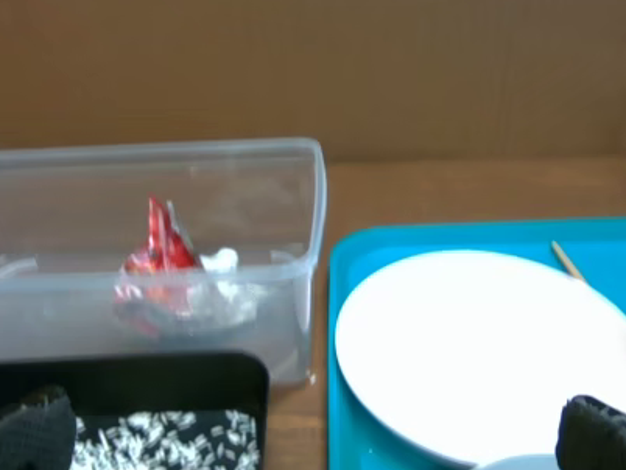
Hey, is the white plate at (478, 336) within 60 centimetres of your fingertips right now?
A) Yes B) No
A
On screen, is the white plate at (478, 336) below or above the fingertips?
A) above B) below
A
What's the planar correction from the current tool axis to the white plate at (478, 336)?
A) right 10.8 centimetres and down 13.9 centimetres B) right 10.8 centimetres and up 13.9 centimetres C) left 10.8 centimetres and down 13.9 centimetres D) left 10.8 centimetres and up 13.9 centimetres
A
